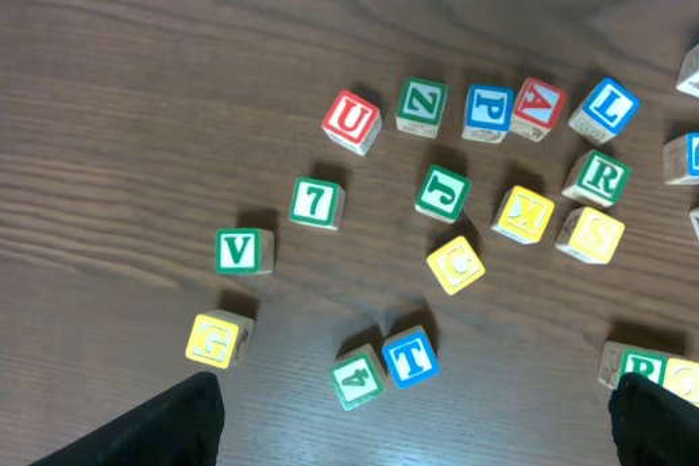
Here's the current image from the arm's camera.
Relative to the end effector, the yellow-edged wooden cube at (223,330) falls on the left.
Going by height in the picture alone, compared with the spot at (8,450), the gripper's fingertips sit higher.
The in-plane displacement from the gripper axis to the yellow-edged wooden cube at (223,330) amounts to 12.6 centimeters to the left and 10.8 centimeters down.
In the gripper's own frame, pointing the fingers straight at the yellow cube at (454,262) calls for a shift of 2.8 centimeters to the right and 6.9 centimeters down.
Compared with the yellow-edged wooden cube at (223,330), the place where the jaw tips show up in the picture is lower.
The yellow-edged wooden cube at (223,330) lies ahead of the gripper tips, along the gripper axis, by 16.5 centimeters.
